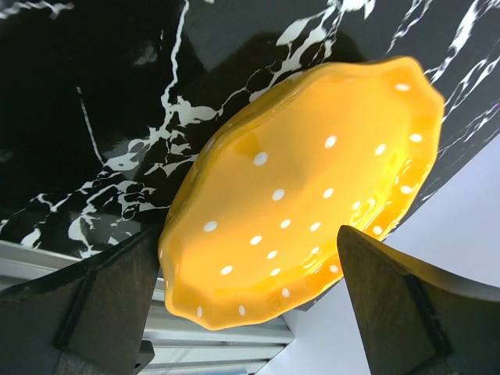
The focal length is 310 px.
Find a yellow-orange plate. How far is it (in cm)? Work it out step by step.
Location: (333, 148)
Opposite edges: (168, 309), (421, 70)
Size in pixels = √((421 − 168)² + (309 − 70)²) = 348 px
Actual size ≈ 17.4 cm
Depth = focal length × actual size ÷ size in pixels = 310 × 17.4 ÷ 348 = 15.5 cm
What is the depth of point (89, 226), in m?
0.14
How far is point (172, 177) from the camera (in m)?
0.14
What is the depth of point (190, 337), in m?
0.24
